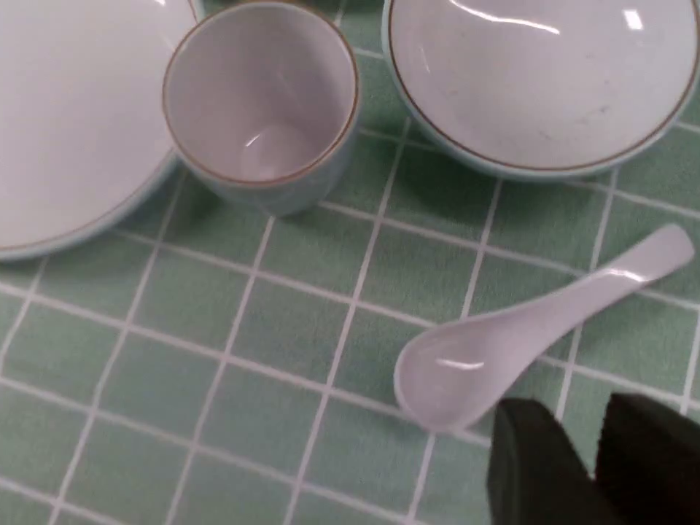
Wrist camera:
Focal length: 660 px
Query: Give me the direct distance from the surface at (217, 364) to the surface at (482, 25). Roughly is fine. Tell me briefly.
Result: Approximately 0.20 m.
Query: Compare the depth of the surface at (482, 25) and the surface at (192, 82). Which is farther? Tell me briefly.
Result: That's the surface at (482, 25).
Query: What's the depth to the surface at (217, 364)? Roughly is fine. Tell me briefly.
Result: Somewhere near 0.29 m.
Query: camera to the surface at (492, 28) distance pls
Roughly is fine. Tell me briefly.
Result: Around 0.32 m.
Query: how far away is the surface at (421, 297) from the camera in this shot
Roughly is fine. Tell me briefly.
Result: About 0.29 m.
